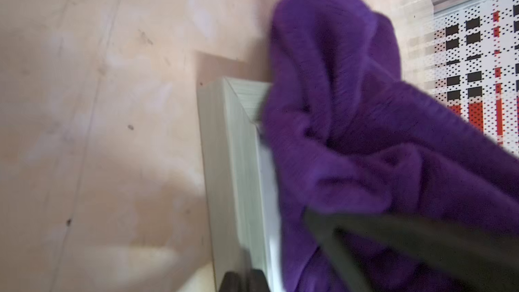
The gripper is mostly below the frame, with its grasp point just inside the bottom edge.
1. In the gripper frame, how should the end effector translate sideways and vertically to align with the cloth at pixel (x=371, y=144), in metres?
0.060 m right, 0.044 m up
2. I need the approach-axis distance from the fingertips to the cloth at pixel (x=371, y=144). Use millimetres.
32 mm
